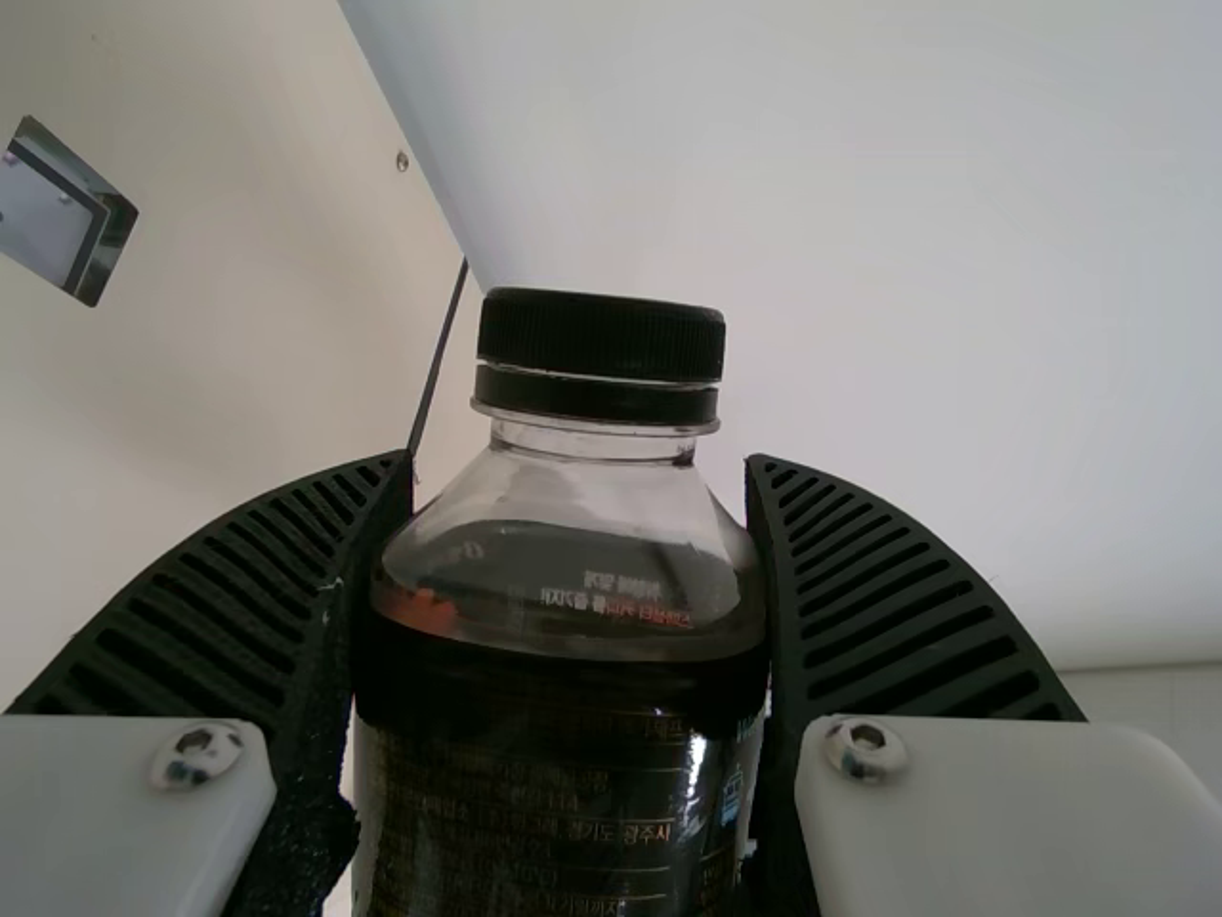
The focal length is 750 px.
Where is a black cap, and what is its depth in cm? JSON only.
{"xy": [621, 344], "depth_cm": 10.1}
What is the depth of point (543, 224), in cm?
62.8
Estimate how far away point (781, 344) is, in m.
0.700
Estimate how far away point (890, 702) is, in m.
0.077
